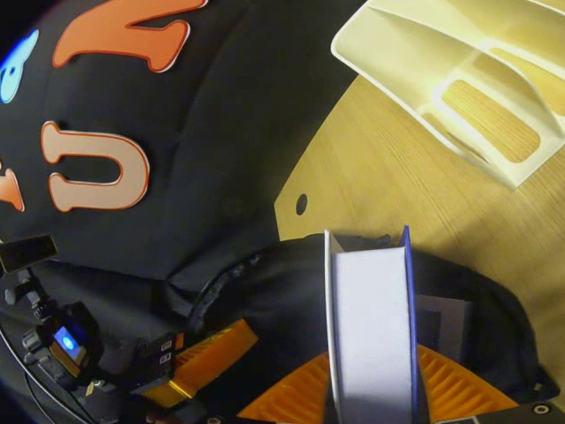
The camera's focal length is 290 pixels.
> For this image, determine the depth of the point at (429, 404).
The point at (429, 404) has a depth from the camera of 0.066 meters.
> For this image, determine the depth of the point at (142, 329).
The point at (142, 329) has a depth from the camera of 0.724 meters.
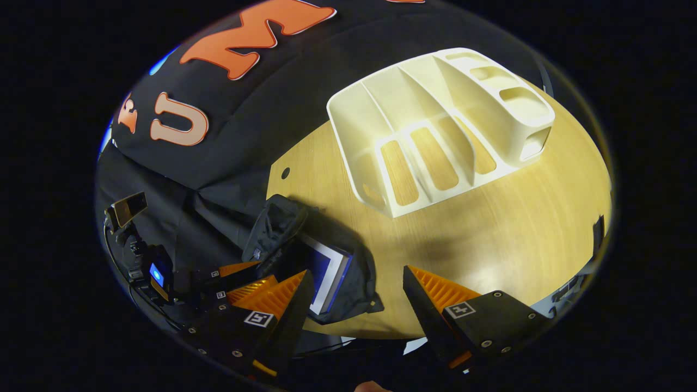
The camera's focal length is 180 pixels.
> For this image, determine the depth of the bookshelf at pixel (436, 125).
The bookshelf at pixel (436, 125) has a depth from the camera of 0.305 meters.
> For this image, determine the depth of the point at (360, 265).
The point at (360, 265) has a depth from the camera of 0.281 meters.
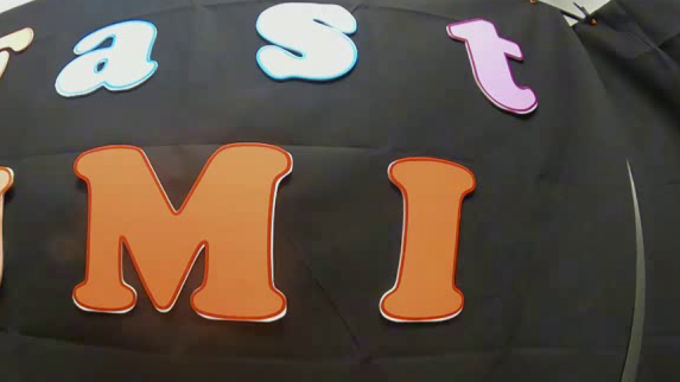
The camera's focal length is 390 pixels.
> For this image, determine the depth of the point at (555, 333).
The point at (555, 333) has a depth from the camera of 0.602 meters.
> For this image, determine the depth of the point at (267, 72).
The point at (267, 72) has a depth from the camera of 0.601 meters.
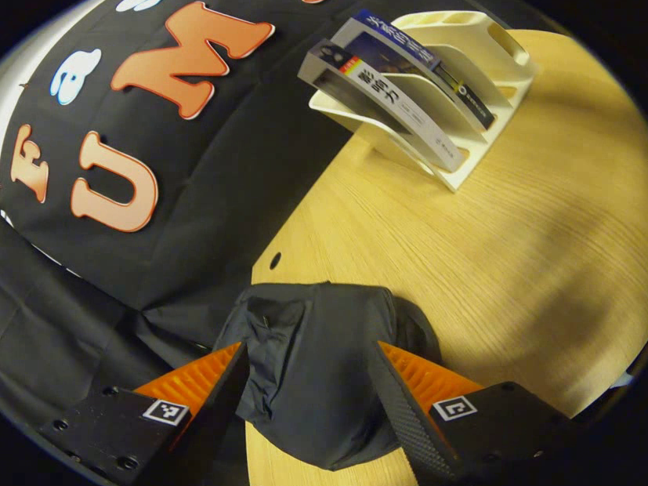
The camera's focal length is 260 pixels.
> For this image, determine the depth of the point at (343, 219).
The point at (343, 219) has a depth from the camera of 0.513 meters.
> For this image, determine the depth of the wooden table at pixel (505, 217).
The wooden table at pixel (505, 217) has a depth from the camera of 0.230 meters.
